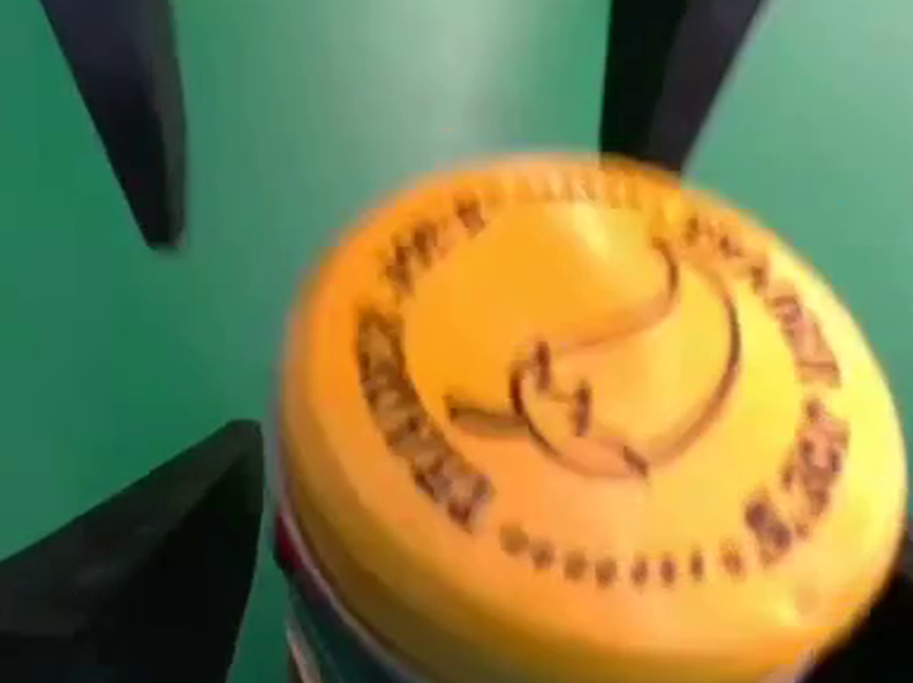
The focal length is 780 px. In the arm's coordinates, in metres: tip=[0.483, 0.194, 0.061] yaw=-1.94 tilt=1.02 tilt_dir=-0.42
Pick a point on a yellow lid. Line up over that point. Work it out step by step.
Yellow lid: at (596, 447)
Where the gripper would land: (448, 463)
Error right in the image ≈ 0.002 m
Error up in the image ≈ -0.023 m, after correcting for the viewing angle (in raw pixels, the point is above the landing spot)
Image right, in the arm's axes = (cos(yaw), sin(yaw)) = (cos(-1.94), sin(-1.94)) = (-0.361, -0.933)
Image up, in the arm's axes = (-sin(yaw), cos(yaw)) = (0.933, -0.361)
Move = error right * image right + error up * image up = 0.002 * (-0.361, -0.933) + (-0.023) * (0.933, -0.361) = (-0.022, 0.006) m
Goal = tip + move = (0.483, 0.194) + (-0.022, 0.006) = (0.461, 0.200) m
Distance to move = sqrt((-0.022)^2 + 0.006^2) = 0.023 m
Lined up before moving (within 0.02 m)? 0.023 >= 0.02, so no
